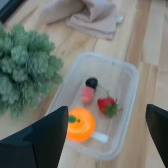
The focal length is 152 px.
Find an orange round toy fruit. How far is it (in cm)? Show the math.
Location: (80, 124)
Endpoints: (79, 142), (82, 108)
Apparent size = sqrt((82 - 79)**2 + (142 - 108)**2) = 34 px
Physical size ~ 5.3 cm
Distance from the camera = focal length * physical size / apparent size = 152 * 5.3 / 34 = 23.7 cm
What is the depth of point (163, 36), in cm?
40.2
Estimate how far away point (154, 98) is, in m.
0.313
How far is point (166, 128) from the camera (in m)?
0.080
